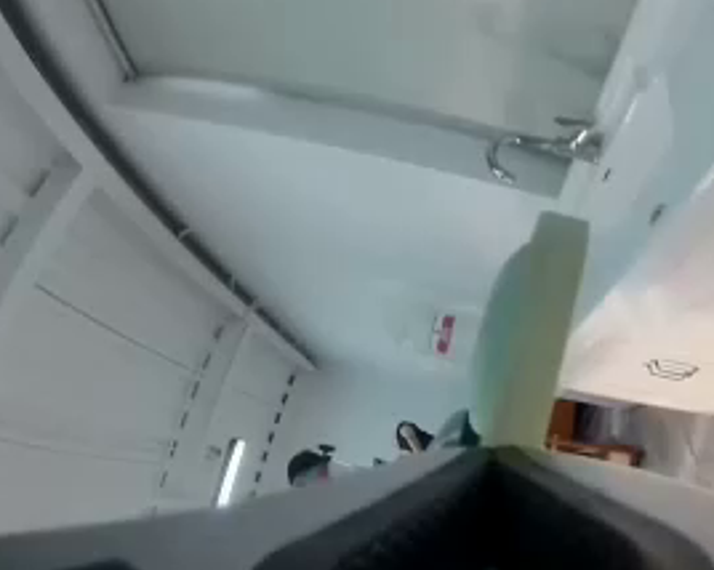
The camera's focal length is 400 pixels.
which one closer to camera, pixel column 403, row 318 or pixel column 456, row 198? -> pixel column 456, row 198
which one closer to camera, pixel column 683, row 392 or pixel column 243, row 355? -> pixel column 683, row 392
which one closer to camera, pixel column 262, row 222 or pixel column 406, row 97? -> pixel column 406, row 97
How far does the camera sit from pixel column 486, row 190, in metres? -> ~1.12 meters
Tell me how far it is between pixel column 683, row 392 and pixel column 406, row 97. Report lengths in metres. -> ~1.14 meters
